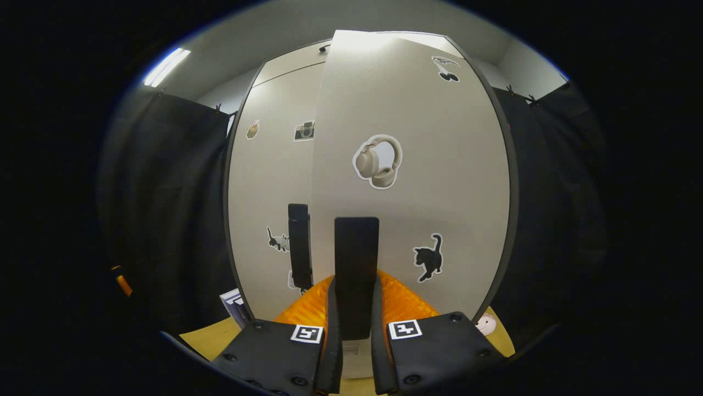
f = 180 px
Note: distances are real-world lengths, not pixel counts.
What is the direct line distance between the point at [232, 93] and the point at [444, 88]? Around 1.370 m.
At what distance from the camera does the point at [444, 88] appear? Around 0.129 m.
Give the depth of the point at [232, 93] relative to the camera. Around 0.781 m.
